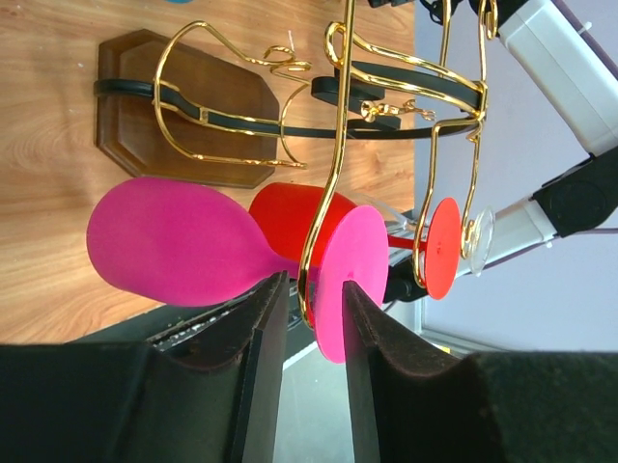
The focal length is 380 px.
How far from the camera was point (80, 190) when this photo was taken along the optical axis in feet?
1.078

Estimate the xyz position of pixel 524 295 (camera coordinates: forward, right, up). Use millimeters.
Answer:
(808, 453, -131)

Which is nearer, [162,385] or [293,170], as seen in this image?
[162,385]

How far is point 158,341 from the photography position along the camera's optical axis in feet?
1.337

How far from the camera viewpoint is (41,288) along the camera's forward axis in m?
0.314

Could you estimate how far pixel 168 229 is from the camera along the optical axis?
199mm

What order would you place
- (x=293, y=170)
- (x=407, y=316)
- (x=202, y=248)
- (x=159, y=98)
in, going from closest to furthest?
(x=202, y=248), (x=159, y=98), (x=293, y=170), (x=407, y=316)

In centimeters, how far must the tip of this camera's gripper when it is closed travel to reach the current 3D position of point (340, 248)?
2.8

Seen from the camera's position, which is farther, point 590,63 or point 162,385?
point 590,63

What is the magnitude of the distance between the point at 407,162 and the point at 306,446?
58.5 cm

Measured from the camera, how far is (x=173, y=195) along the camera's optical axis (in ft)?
0.693

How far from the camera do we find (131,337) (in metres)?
0.387

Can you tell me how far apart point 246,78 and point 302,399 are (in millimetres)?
491

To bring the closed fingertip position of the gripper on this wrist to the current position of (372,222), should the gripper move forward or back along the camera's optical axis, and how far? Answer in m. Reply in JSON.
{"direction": "forward", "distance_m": 0.040}

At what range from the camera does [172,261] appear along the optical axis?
0.641 ft

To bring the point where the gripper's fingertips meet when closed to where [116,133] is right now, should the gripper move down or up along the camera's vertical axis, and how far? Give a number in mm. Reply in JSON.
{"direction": "up", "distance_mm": 109}

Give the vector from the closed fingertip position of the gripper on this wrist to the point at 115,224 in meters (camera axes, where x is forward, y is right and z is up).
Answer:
(0.065, -0.113, 0.025)

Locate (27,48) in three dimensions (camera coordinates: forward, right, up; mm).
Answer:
(289, -223, 144)

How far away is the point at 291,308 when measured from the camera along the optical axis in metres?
0.566

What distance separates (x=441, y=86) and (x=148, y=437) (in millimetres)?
223

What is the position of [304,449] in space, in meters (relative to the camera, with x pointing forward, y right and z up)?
(0.634, -0.017, -0.365)

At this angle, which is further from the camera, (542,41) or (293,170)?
(293,170)

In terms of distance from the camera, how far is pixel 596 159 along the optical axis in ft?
1.363

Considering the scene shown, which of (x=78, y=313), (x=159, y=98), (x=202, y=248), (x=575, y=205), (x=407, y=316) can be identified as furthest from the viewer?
(x=407, y=316)

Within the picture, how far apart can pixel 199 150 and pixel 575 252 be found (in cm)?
72.6

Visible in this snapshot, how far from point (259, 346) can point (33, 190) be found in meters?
0.317

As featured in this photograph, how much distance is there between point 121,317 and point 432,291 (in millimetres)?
296
